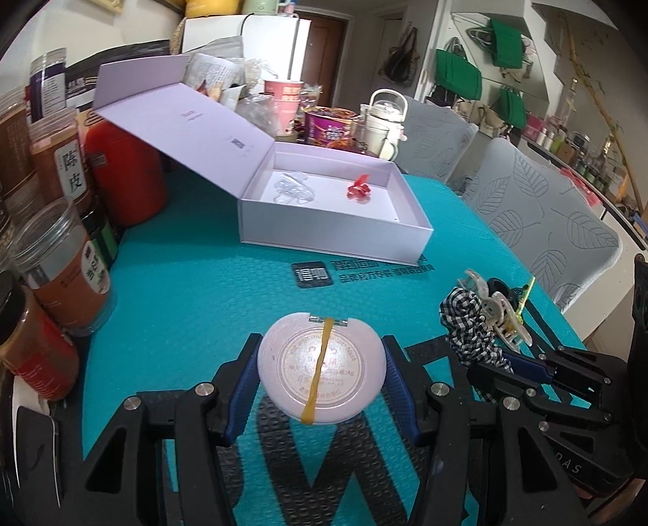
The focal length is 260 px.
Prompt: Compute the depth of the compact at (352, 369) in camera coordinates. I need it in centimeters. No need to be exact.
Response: approx. 10 centimeters

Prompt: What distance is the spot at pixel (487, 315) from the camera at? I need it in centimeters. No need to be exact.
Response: approx. 24 centimeters

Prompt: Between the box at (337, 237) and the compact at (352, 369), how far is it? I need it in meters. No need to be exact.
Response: approx. 0.20 meters

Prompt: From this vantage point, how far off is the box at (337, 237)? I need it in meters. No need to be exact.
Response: approx. 0.29 meters

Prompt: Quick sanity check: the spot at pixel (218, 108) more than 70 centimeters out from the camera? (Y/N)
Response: N

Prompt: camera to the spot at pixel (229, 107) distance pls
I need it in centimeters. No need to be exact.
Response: approx. 39 centimeters

